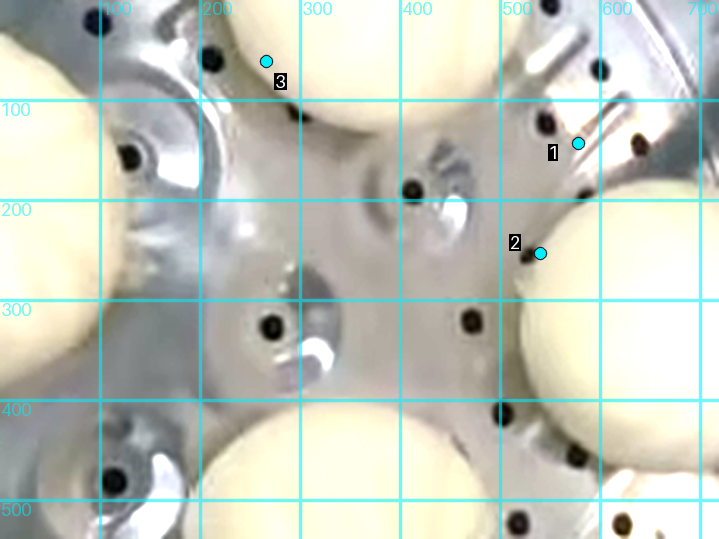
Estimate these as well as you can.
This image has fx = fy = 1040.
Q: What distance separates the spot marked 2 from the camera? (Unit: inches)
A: roughly 10 inches
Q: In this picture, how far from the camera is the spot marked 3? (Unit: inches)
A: roughly 9 inches
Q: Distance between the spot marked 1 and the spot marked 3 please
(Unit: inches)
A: roughly 4 inches
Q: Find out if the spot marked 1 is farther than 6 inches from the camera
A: yes
